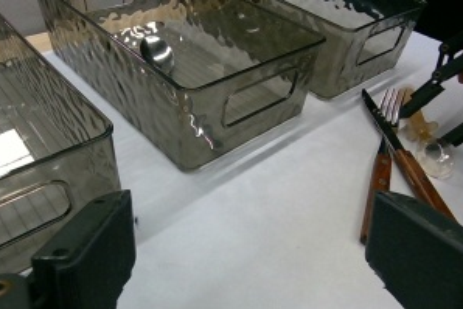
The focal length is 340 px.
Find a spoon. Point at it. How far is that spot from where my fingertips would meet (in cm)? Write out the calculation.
Where the fingertips would meet: at (253, 208), depth ≈ 11.4 cm
Spoon: at (157, 55), depth ≈ 35.5 cm
Forward = object depth - fingertip depth = 35.5 - 11.4 = 24.1 cm
Right of the fingertips ≈ -8.1 cm
Down from the fingertips ≈ -14.6 cm
Distance = √(forward² + right² + down²) = √(24.1² + (-8.1)² + (-14.6)²) = 29.3 cm
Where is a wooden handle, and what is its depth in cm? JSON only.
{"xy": [424, 191], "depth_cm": 26.4}
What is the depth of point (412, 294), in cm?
8.1
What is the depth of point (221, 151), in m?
0.28
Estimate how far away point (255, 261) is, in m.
0.22
